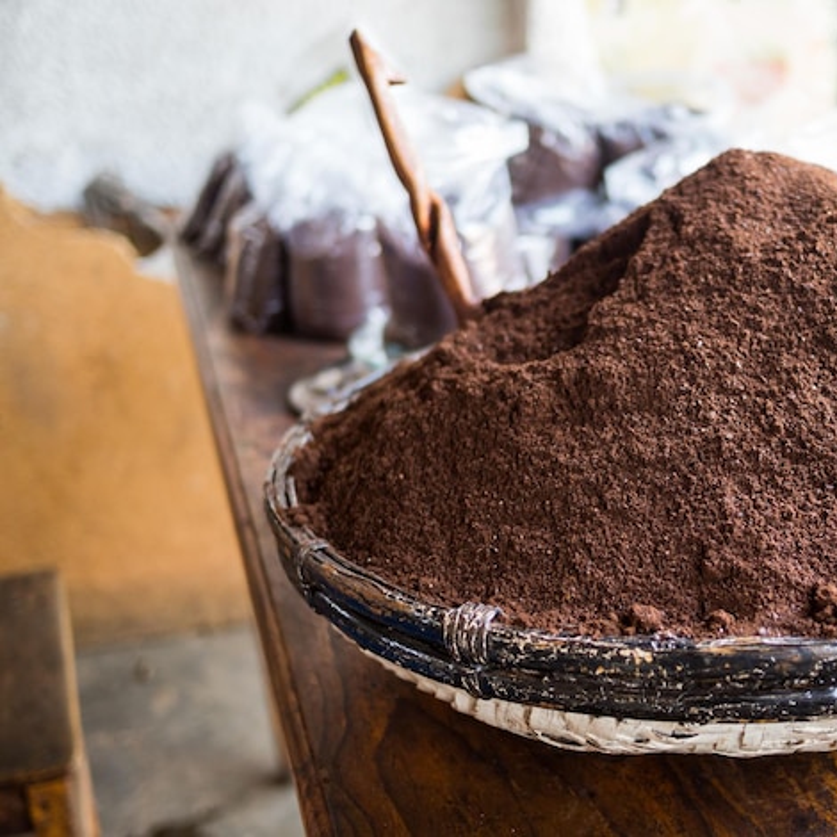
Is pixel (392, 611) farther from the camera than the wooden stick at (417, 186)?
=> No.
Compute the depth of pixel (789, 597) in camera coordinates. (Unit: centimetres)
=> 79.5
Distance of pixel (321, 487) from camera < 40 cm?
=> No.
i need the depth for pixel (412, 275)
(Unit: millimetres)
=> 1309
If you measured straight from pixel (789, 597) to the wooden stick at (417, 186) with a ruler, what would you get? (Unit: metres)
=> 0.356
